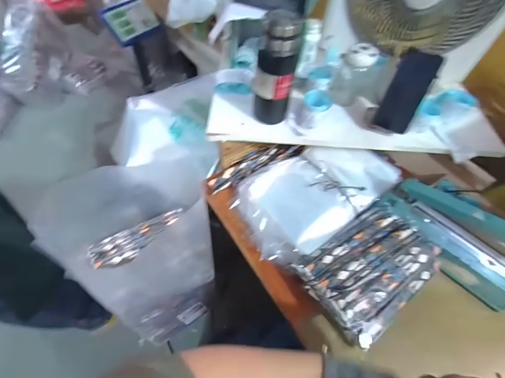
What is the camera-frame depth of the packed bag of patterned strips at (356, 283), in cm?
50.6
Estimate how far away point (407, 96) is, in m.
0.567
